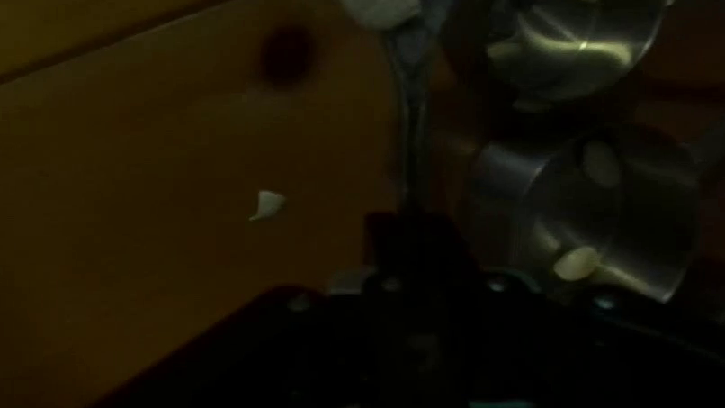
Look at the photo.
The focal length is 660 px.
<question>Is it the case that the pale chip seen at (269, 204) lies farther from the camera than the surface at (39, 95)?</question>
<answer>yep</answer>
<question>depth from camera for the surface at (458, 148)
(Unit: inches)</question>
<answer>8.9 in</answer>
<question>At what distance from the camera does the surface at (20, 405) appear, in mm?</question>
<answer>191 mm</answer>
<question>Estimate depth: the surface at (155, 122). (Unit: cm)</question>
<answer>18.5 cm</answer>
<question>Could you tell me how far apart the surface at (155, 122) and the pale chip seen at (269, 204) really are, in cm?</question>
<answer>4.3 cm</answer>
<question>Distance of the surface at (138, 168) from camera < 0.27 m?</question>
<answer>yep</answer>
